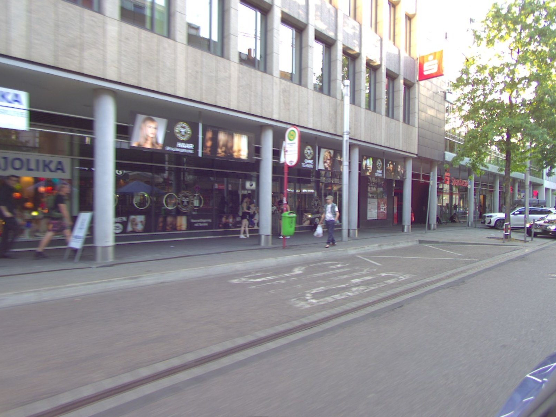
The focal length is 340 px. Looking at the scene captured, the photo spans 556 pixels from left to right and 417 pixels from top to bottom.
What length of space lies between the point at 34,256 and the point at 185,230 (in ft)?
17.4

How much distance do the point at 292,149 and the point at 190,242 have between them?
442 centimetres

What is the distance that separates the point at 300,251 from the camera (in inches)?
372

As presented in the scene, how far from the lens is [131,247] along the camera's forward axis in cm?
995

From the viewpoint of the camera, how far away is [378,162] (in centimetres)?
1624

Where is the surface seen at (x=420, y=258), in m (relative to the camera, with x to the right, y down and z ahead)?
(4.05, 1.37, 10.07)

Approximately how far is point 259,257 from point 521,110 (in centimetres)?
1572

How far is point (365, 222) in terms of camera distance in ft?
68.7

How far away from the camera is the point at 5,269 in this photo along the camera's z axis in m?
6.53

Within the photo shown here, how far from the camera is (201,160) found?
16.9 metres

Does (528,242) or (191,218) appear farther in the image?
(528,242)

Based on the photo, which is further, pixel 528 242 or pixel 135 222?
pixel 528 242

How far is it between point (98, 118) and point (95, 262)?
10.2 feet

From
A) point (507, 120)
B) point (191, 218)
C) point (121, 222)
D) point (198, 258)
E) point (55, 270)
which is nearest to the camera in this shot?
point (55, 270)

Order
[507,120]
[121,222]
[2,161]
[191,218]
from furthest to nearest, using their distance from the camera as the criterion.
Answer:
[507,120] → [191,218] → [121,222] → [2,161]

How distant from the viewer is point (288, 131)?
10.6m

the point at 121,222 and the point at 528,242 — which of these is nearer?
the point at 121,222

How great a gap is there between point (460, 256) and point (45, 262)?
11084 mm

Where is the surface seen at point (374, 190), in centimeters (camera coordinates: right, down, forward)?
(592, -109, 2159)

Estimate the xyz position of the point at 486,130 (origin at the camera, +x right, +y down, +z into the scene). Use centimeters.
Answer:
(921, -335, 1572)

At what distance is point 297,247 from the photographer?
1041cm

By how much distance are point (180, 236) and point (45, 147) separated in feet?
16.7

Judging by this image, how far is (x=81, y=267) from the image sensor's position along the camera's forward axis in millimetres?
7029
